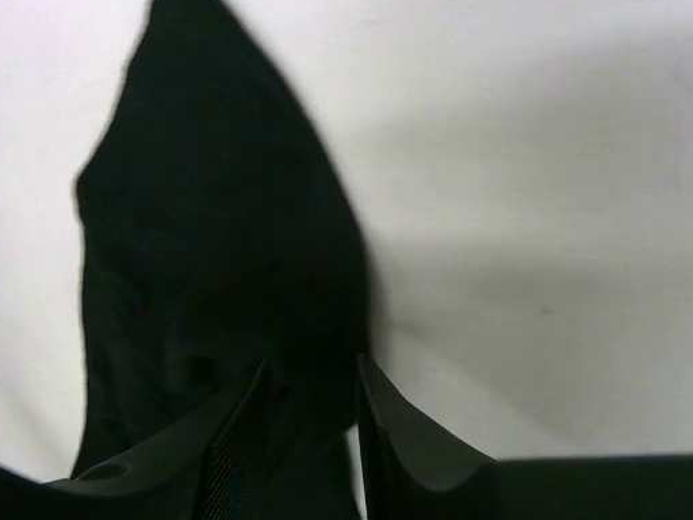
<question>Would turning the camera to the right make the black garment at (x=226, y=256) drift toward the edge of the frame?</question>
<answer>yes</answer>
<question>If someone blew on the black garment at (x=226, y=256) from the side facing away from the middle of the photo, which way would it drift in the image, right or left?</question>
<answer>right</answer>
